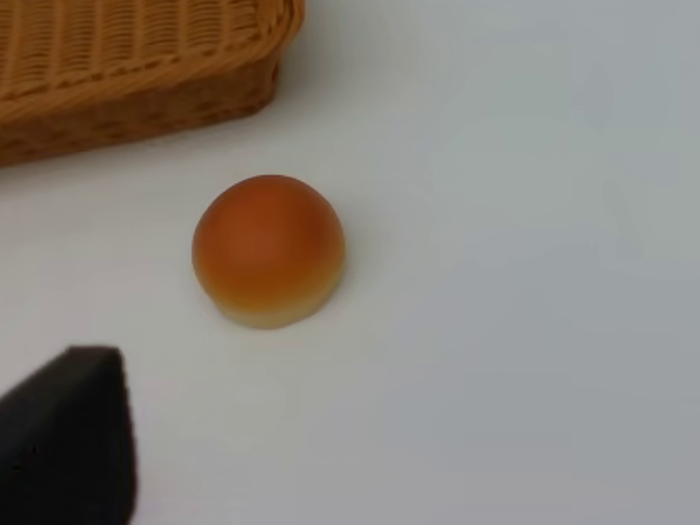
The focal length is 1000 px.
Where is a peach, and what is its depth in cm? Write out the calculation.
Position in the image: (269, 249)
Endpoints: (202, 285), (338, 217)
Span in pixels = sqrt((338 - 202)^2 + (285 - 217)^2) = 152 px
Actual span: about 6.7 cm
Depth = focal length * actual span / span in pixels = 1000 * 6.7 / 152 = 44.1 cm
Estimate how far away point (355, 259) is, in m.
0.488
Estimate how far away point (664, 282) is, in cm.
46.1
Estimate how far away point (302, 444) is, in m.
0.420
